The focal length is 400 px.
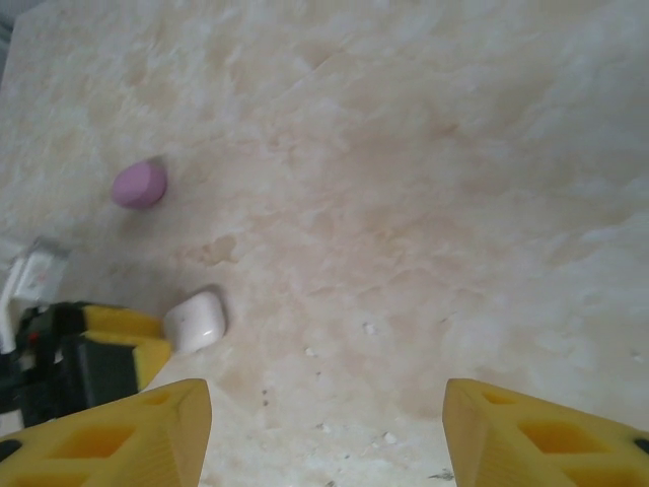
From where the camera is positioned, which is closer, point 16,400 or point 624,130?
point 624,130

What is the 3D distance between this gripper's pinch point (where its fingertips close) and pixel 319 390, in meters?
0.211

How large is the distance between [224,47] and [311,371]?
0.339 metres

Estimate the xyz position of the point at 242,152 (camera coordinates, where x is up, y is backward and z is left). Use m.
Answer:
(0.089, -0.374, 0.077)

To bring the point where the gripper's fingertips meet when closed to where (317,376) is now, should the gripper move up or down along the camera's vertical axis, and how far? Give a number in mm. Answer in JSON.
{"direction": "down", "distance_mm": 60}

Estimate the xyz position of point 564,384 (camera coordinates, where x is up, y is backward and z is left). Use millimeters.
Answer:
(-78, -225, -137)

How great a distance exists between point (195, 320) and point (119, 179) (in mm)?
185

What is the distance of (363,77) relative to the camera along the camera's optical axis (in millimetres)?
328

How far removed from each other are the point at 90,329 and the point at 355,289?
0.702ft

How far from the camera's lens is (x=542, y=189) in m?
0.251

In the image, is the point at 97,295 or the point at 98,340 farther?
the point at 97,295

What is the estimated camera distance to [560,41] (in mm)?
263

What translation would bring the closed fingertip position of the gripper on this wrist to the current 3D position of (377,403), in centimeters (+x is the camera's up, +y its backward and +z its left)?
(-7.1, -17.8, -3.6)

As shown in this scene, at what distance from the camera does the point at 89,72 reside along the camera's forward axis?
532 millimetres

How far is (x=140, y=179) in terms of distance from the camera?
398 millimetres

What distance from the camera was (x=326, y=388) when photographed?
0.291m

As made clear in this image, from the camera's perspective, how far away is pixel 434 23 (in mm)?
308

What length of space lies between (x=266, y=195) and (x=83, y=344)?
0.588 ft

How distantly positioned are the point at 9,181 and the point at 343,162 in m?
0.541

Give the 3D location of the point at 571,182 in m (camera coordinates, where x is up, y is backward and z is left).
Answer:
(0.041, -0.244, -0.152)

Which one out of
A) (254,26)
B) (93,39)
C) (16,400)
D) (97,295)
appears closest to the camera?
(16,400)

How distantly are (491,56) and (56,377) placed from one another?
14.99 inches

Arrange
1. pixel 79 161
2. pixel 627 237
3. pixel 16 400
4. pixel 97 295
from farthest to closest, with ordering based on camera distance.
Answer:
pixel 79 161 → pixel 97 295 → pixel 16 400 → pixel 627 237

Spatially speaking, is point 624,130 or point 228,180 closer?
point 624,130

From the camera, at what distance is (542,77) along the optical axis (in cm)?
26.4

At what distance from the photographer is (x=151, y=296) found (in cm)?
39.3

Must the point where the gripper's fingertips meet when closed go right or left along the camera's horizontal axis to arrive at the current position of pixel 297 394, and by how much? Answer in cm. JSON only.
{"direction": "left", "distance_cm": 2.1}
